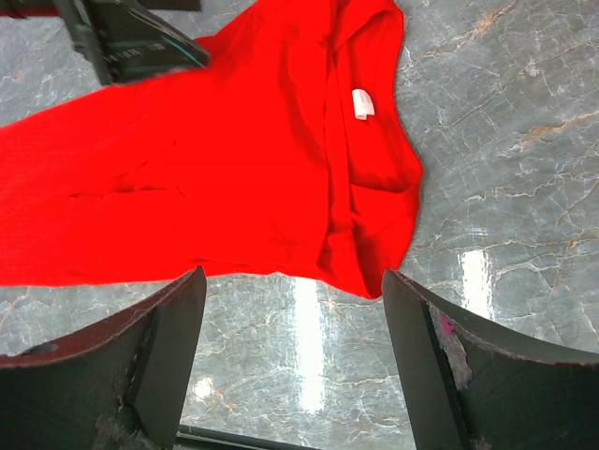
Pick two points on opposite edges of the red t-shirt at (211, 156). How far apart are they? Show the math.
Real size ≈ 24.9 cm
Endpoints: (211, 36), (211, 276)
Size in the image = 276 - 36 = 240 px
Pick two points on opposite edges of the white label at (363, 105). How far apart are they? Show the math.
Real size ≈ 2.7 cm
Endpoints: (361, 89), (365, 119)
Size in the image = √((365 - 361)² + (119 - 89)²) = 30 px
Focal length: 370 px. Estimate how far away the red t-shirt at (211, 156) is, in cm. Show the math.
Depth = focal length × real size / size in the image = 370 × 24.9 / 240 = 38.4 cm
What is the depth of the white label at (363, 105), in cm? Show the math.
Depth = focal length × real size / size in the image = 370 × 2.7 / 30 = 33.3 cm
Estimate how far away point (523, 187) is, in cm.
28.6
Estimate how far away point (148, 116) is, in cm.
40.5
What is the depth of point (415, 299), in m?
0.108
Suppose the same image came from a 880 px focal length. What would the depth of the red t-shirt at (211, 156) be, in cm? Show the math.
Depth = focal length × real size / size in the image = 880 × 24.9 / 240 = 91.3 cm
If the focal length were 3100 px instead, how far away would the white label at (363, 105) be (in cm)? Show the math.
Depth = focal length × real size / size in the image = 3100 × 2.7 / 30 = 279.0 cm
